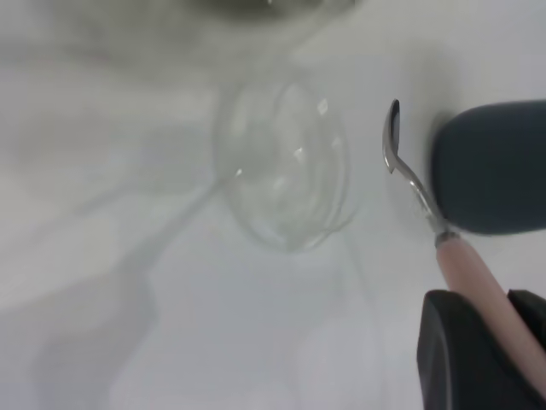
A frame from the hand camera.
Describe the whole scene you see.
A clear, see-through object sits on a white surface with shadows across it. Your dark gripper is at the lower right, along with a tool that has a pinkish handle and a curved metal tip. A dark, rounded object is at the right edge, and something blurry and shiny is at the top.
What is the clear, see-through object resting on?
It is resting on a white surface.
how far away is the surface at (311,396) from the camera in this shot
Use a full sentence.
The camera is separated from the surface at (311,396) by 26.7 cm.
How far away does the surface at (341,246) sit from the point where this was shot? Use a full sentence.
From the viewpoint of this photo, the surface at (341,246) is 29.1 cm away.
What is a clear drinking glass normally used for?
It is normally used for holding a drink.
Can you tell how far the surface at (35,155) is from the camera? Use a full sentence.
The distance from the camera to the surface at (35,155) is 17.0 cm.
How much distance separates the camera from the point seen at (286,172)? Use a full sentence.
In camera coordinates, the point seen at (286,172) has a depth of 25.9 cm.
